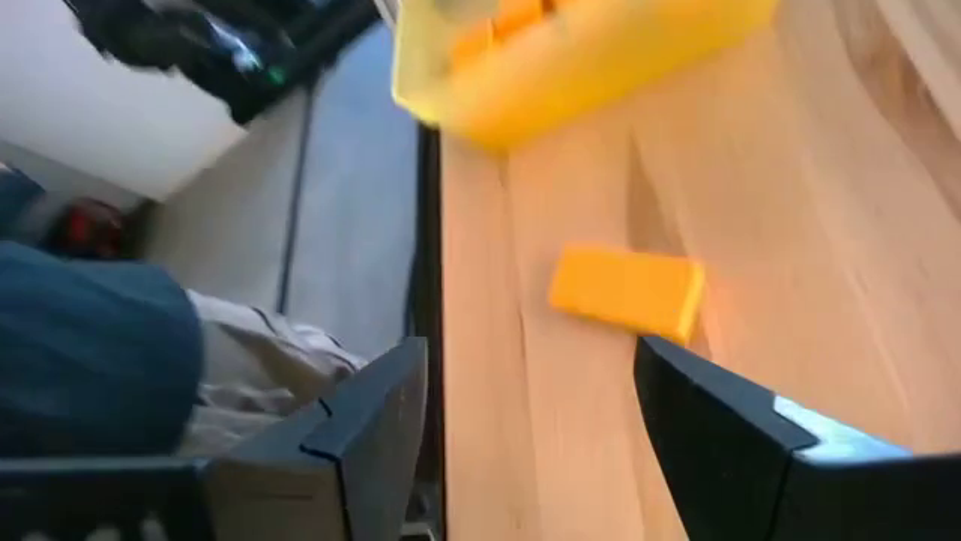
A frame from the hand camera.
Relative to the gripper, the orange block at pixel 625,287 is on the right.
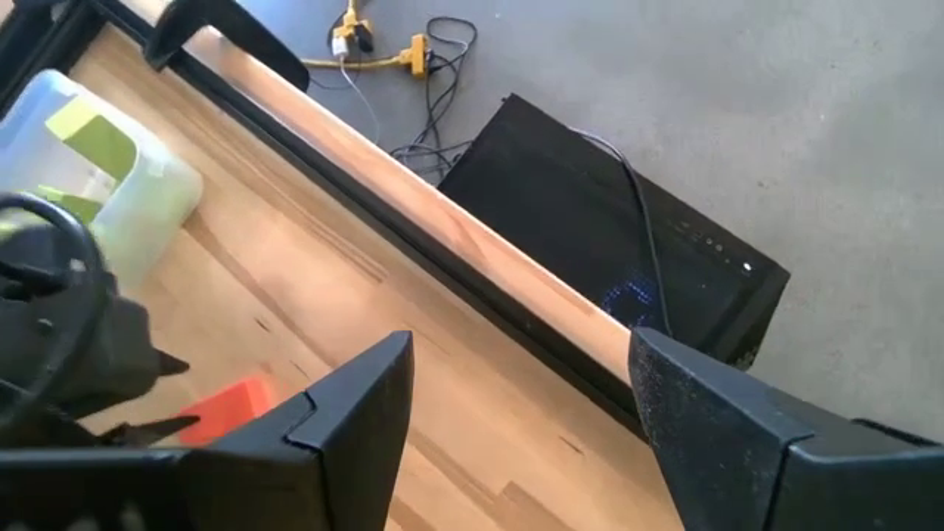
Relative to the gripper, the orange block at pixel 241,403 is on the left.
